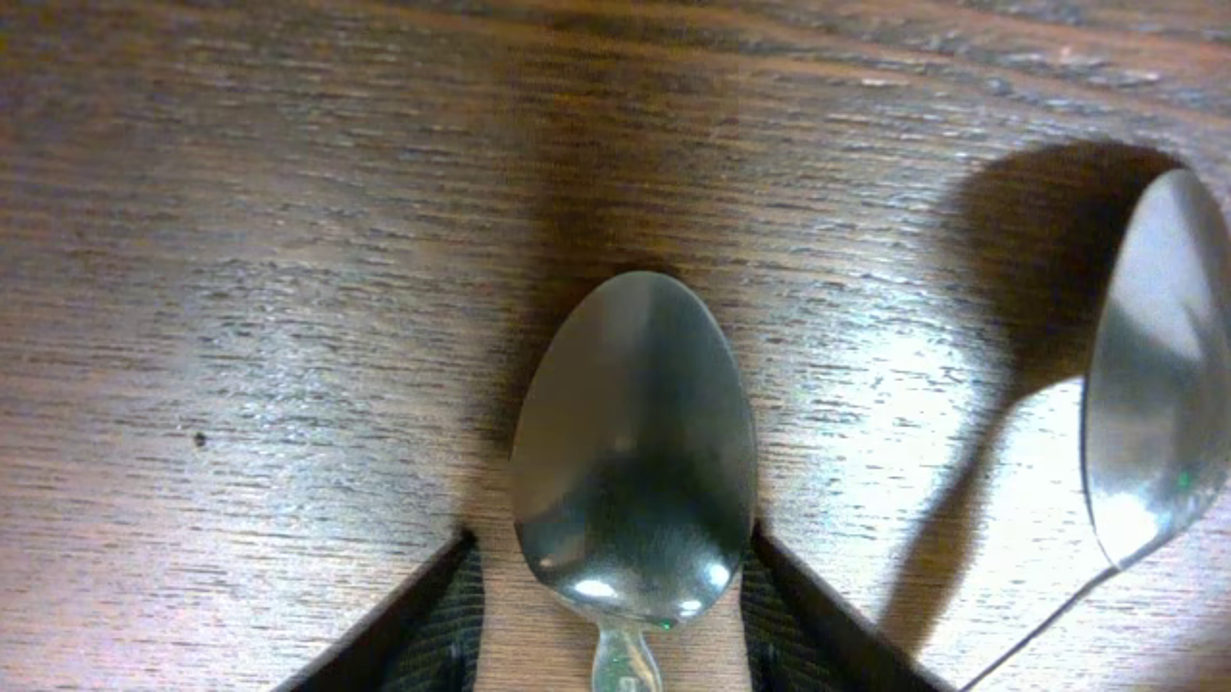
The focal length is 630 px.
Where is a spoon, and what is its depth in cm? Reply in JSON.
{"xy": [635, 443], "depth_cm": 6.8}
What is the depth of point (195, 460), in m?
0.08
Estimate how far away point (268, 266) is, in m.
0.07
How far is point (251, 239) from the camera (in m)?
0.06
